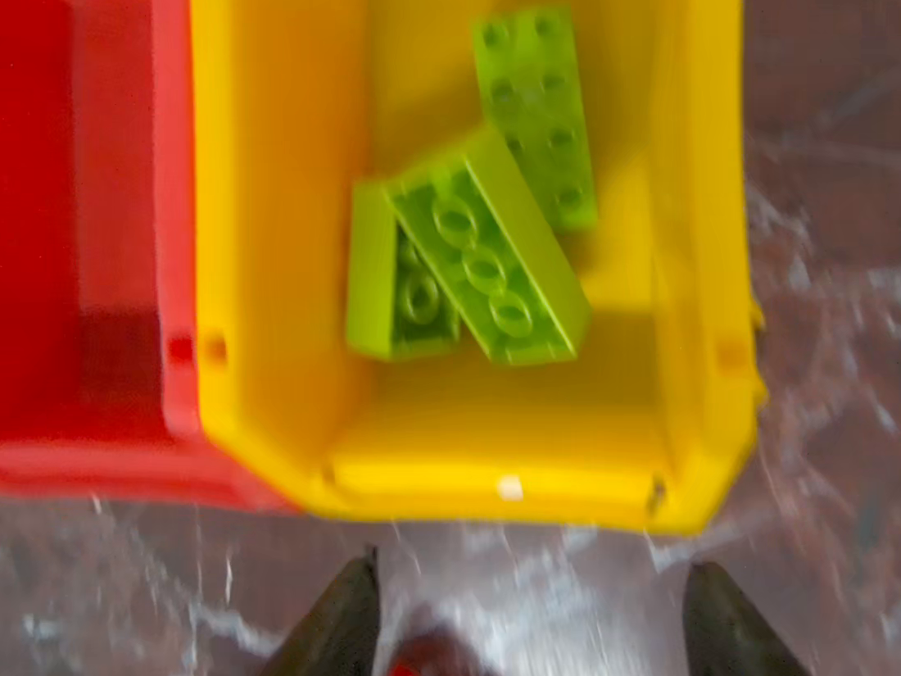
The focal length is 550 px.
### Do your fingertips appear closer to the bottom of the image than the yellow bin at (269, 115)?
Yes.

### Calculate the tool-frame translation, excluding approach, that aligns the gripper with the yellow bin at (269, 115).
It's 0.064 metres to the left and 0.059 metres up.

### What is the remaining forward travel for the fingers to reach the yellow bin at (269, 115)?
Looks like 0.073 metres.

